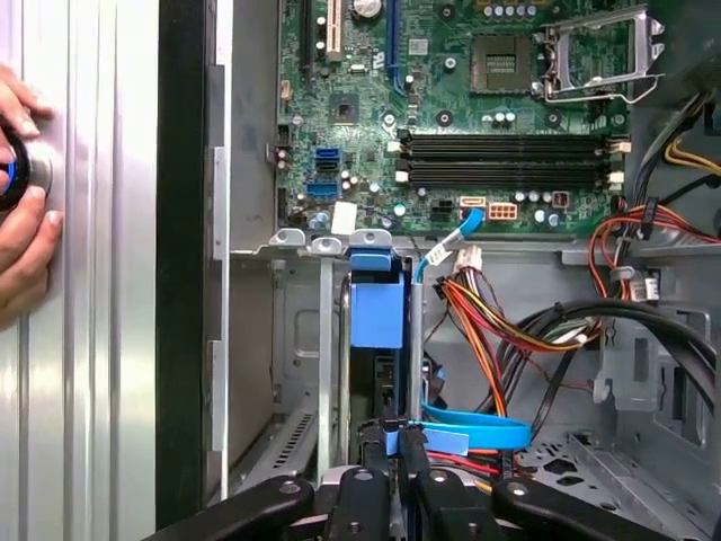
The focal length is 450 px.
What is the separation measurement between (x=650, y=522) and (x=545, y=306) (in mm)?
148

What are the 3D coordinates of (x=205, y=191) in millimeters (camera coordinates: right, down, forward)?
(-60, -33, 173)

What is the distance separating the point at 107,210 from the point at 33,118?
97 millimetres

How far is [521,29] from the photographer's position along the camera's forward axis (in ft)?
1.032

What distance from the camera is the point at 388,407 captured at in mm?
187

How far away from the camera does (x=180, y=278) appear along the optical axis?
173 mm

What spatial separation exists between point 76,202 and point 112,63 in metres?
0.116

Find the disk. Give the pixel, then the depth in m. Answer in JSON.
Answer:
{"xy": [374, 315], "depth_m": 0.184}

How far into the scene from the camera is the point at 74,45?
1.174 ft

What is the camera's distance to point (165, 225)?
17.3cm

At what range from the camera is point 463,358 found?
1.105 ft

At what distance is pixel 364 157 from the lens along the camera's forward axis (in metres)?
0.326

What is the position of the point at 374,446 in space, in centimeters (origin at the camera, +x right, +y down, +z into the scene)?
(0.5, 5.9, 15.3)

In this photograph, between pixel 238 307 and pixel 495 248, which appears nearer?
pixel 238 307

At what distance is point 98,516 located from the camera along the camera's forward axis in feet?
1.199

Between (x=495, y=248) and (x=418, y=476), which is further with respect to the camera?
(x=495, y=248)

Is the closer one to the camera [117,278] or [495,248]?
[495,248]
